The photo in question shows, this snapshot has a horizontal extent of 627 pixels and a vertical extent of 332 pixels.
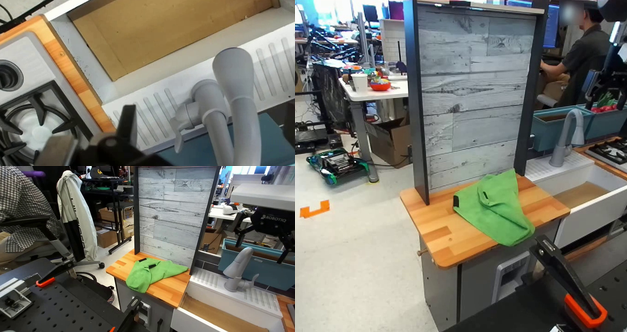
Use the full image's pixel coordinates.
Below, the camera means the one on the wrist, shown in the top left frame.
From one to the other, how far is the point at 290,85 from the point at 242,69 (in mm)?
190

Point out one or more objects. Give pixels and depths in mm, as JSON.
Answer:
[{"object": "spout", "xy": [248, 132], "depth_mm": 227}]

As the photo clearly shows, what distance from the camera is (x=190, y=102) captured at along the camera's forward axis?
42.0cm

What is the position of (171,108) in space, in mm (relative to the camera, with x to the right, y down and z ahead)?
(38, 41, 427)

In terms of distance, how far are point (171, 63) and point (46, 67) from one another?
191mm

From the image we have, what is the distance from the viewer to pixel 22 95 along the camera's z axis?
0.411 meters

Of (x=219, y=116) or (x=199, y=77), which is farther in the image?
(x=199, y=77)

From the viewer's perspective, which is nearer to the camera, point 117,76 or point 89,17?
point 89,17

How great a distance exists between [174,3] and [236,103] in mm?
256

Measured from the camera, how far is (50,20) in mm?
395

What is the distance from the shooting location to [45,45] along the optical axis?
0.397 m

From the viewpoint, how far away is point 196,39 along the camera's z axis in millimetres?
482

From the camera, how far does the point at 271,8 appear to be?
17.83 inches

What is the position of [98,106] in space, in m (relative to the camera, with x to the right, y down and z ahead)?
(-0.076, 0.036, 0.434)

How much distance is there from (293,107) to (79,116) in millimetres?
333

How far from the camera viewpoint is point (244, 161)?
0.220 meters

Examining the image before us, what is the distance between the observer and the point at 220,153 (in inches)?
11.13

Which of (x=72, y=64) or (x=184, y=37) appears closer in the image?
(x=72, y=64)
